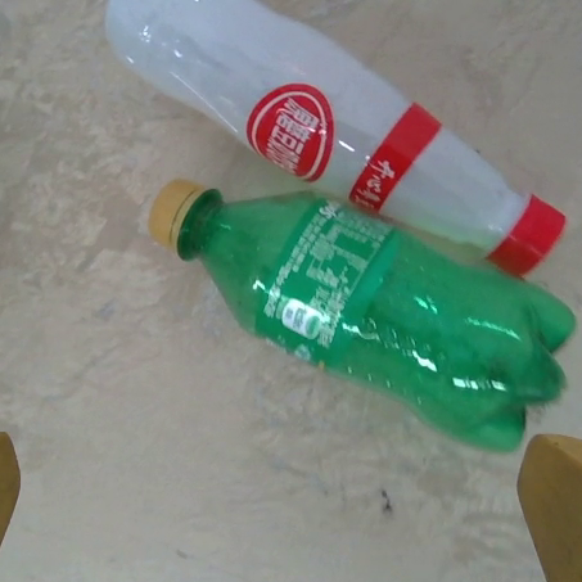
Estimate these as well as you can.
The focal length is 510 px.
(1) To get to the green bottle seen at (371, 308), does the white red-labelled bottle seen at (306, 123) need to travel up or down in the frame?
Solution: down
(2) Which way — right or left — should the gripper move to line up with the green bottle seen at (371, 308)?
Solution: right
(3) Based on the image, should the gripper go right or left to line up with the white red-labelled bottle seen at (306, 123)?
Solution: right
